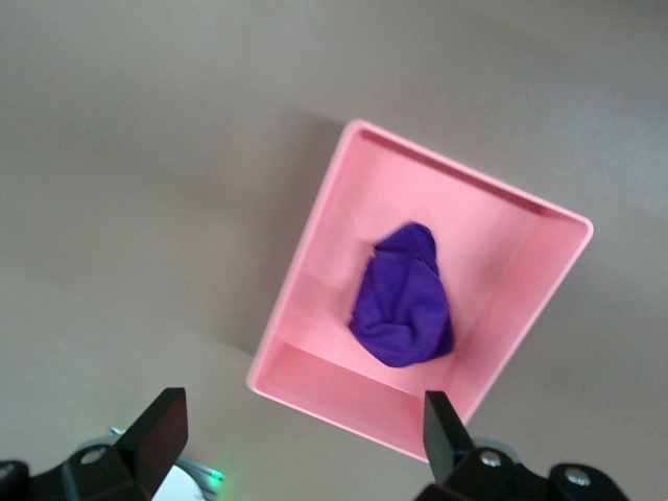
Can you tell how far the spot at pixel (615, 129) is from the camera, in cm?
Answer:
That's 42.4 centimetres.
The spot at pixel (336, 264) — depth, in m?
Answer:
Looks like 0.511 metres.
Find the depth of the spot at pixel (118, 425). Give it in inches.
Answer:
The spot at pixel (118, 425) sits about 25.6 inches away.
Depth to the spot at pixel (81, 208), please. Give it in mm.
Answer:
About 528 millimetres from the camera.
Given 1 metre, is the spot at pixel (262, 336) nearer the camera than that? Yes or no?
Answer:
yes
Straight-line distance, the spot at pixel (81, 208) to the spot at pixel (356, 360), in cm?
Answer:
approx 41.8 centimetres
